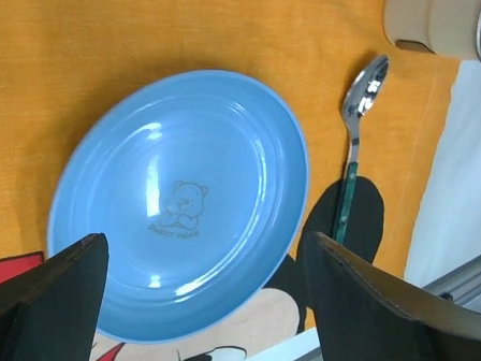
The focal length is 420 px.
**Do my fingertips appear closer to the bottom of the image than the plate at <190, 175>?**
Yes.

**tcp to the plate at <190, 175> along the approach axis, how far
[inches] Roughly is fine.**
The plate at <190, 175>: 5 inches.

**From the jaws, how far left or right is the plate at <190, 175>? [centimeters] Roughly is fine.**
It comes to 1 centimeter to the left.

